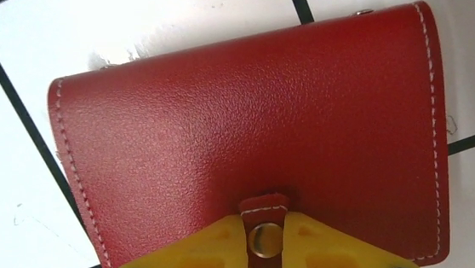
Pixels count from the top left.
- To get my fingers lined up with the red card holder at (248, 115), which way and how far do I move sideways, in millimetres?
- left 4 mm
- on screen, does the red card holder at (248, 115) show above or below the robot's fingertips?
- above
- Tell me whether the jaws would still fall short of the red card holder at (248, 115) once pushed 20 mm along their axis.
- no
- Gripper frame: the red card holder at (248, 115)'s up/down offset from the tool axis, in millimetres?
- up 32 mm
